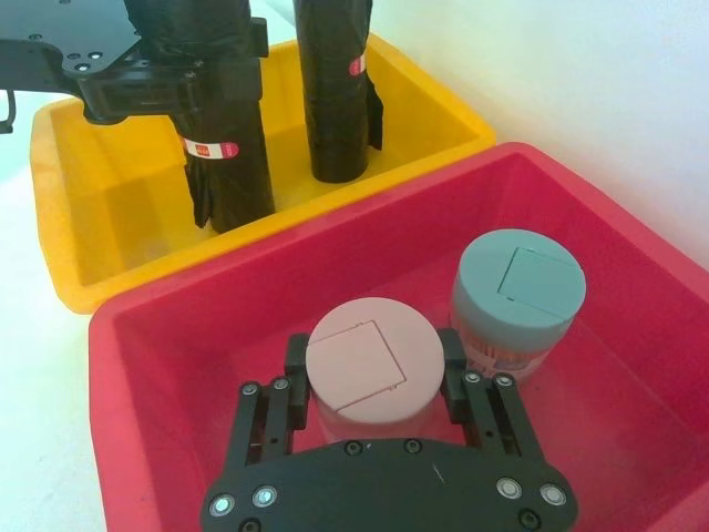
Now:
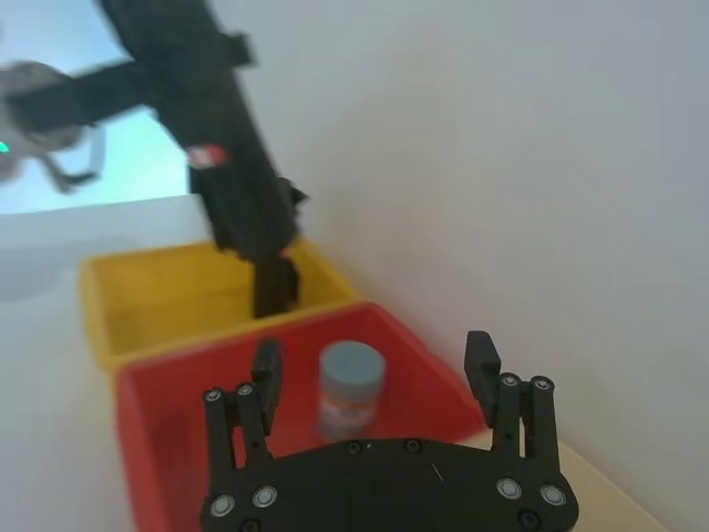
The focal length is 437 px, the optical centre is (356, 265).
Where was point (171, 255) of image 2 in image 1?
hidden
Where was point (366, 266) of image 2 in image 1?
[492, 78]
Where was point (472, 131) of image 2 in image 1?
out of view
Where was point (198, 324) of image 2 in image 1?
hidden
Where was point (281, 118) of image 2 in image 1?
out of view
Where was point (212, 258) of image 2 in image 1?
hidden
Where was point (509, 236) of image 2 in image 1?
out of view
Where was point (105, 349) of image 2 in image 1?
[71, 274]
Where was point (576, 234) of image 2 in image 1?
out of view
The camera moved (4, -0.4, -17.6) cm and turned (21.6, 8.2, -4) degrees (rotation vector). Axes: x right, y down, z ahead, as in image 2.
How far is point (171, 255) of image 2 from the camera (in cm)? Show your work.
In image 1: hidden, so can't triangulate
Estimated depth ≈ 48.1 cm
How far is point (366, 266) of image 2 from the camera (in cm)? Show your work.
In image 1: (492, 78)
Lens distortion: small
Without the rotation = (492, 78) rotated by (-21.6, -8.2, 4) degrees = (424, 263)
Shift in x = 424 − 366 = 58 px
Pixels from centre = 424 − 356 = 68 px
Depth = (focal length × move right − pixels from centre × move ahead) / shift = (437 × 4 − 68 × (-17.6)) / 58 = (1748 − (-1196.8)) / 58 = 2944.8 / 58 = 50.8 cm
